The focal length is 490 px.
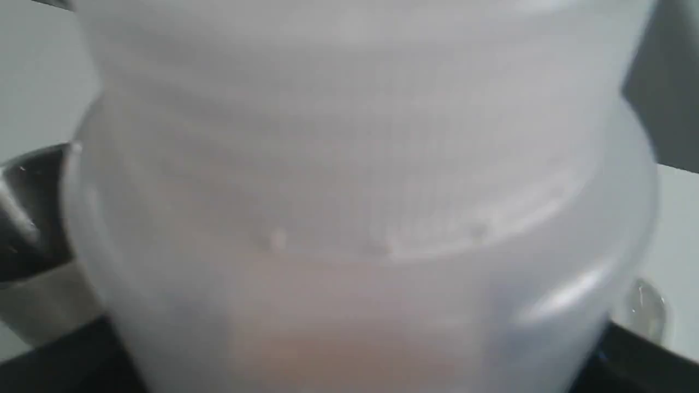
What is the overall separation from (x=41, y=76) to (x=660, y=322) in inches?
24.94

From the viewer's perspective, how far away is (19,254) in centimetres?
23.5

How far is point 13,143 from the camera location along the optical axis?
45.6 cm

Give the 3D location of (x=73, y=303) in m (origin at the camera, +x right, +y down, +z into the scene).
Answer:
(-0.110, 0.047, 0.196)

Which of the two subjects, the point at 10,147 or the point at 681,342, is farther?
the point at 10,147

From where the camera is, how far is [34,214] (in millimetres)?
241

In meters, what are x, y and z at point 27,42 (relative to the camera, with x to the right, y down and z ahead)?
(-0.413, -0.183, 0.628)

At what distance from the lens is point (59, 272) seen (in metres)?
0.185

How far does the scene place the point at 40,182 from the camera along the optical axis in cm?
24.2

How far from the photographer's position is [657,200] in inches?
15.18

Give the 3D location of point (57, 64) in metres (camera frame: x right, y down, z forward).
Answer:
(-0.345, -0.143, 0.580)

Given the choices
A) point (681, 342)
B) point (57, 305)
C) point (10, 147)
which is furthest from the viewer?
point (10, 147)

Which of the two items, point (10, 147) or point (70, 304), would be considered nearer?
point (70, 304)

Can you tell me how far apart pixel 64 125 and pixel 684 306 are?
1.753ft

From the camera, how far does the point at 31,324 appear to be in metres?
0.199

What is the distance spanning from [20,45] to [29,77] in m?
0.103

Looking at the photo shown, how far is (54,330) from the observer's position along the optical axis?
204 mm

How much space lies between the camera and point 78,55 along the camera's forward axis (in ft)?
1.959

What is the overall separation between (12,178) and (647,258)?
38.5 cm

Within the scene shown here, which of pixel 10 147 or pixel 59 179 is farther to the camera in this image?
pixel 10 147

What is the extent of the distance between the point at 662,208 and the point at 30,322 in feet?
1.353

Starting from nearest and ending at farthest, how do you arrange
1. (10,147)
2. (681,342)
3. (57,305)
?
(57,305), (681,342), (10,147)
